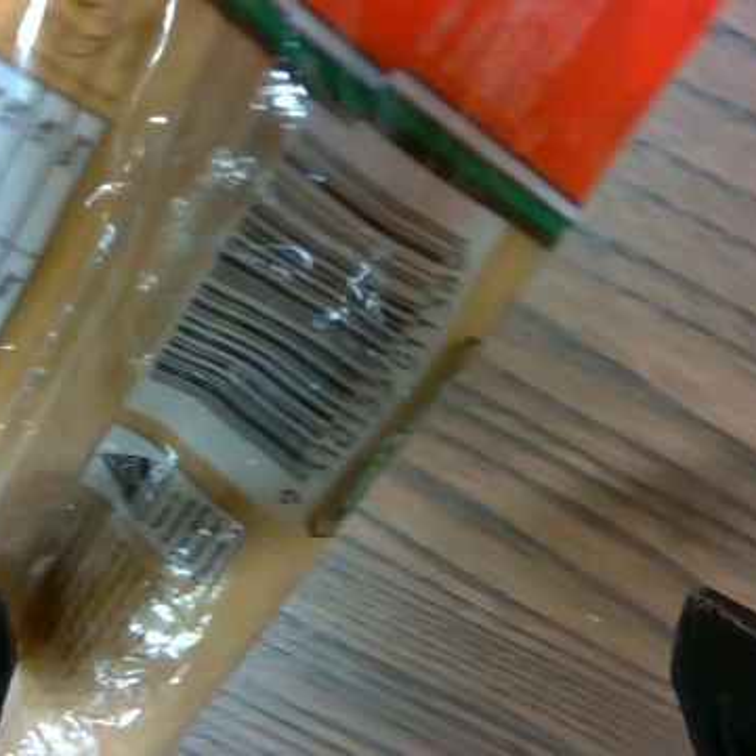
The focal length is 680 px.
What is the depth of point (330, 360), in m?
0.098
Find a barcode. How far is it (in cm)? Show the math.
Pixel: (301, 339)
Edges: (235, 431), (398, 199)
Size in pixels = sqrt((398 - 235)**2 + (431 - 199)**2) = 284 px
True size ~ 4.0 cm
Distance = focal length * true size / size in pixels = 680 * 4.0 / 284 = 9.6 cm
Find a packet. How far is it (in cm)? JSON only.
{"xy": [158, 229], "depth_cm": 9.4}
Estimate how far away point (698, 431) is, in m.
0.104
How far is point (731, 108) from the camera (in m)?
0.091
